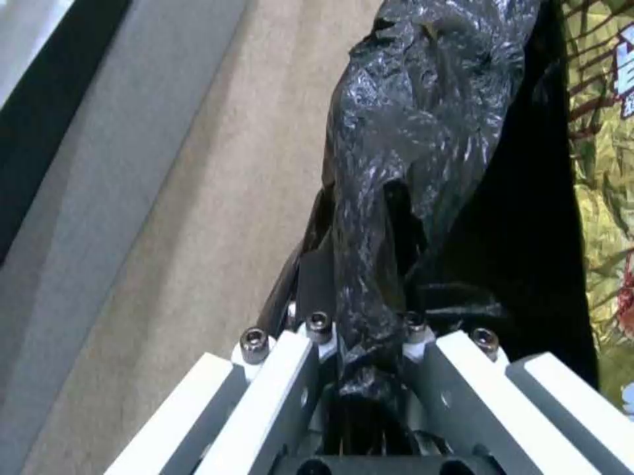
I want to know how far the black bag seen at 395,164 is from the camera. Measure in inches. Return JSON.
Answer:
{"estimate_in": 4.1}
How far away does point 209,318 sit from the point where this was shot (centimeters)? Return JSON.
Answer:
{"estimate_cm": 45.5}
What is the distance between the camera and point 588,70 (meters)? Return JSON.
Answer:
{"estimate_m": 0.129}
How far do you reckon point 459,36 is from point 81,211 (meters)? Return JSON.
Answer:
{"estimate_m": 0.452}
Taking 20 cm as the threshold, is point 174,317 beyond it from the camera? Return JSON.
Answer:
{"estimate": true}
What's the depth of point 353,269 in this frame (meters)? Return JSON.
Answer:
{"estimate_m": 0.098}
